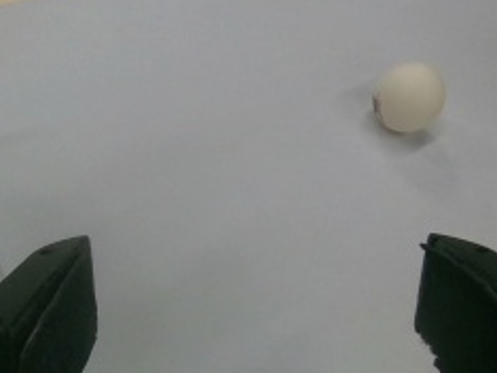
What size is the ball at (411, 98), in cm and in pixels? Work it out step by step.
Physical size ≈ 3.9 cm
Edges: (373, 98), (445, 98)
Apparent size = 445 − 373 = 72 px
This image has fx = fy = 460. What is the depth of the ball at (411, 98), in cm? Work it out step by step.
Distance from the camera = focal length × physical size ÷ apparent size = 460 × 3.9 ÷ 72 = 24.9 cm
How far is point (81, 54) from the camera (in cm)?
29.6
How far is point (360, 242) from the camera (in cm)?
23.5
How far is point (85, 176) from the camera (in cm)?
24.2
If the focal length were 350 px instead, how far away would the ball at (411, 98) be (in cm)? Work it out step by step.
Distance from the camera = focal length × physical size ÷ apparent size = 350 × 3.9 ÷ 72 = 19.0 cm
